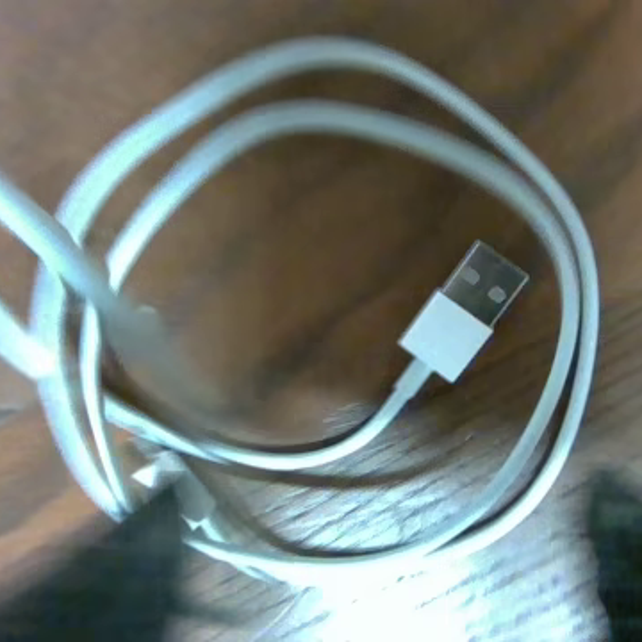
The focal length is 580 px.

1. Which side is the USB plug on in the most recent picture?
right
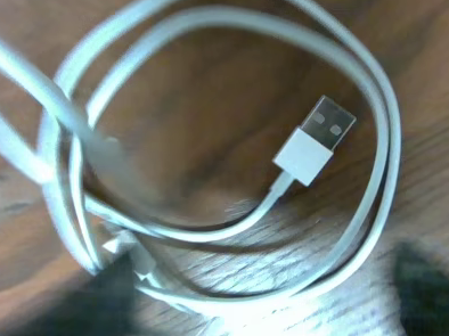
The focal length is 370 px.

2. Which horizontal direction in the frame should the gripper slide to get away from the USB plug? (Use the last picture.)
left
